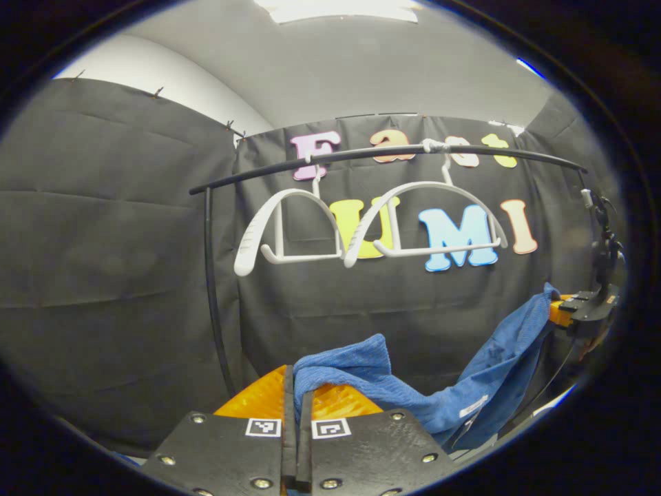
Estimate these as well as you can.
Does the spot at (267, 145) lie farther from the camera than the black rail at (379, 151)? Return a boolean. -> True
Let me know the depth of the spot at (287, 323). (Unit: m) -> Looks like 0.895 m.
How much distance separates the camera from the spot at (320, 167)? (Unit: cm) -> Maybe 107.7 cm.
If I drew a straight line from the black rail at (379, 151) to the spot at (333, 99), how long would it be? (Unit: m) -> I get 2.620 m.
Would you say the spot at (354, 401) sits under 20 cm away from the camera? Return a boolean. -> True
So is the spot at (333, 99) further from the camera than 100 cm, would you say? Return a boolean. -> True
